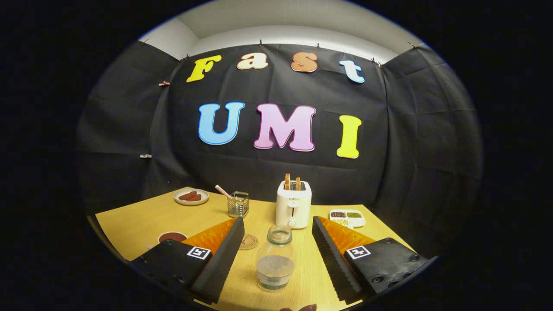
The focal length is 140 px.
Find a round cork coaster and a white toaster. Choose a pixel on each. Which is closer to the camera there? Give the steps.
Round cork coaster: at (248, 244), depth ~ 30.4 cm
White toaster: at (292, 199), depth ~ 42.4 cm
Compare the depths: 30.4 < 42.4
Closer to the camera: round cork coaster
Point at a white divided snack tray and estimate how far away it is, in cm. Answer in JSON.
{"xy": [356, 221], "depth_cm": 43.6}
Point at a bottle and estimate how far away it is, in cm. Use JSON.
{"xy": [275, 258], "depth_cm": 15.0}
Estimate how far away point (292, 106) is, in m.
0.760
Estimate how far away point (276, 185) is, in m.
0.778
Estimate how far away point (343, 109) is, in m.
0.741
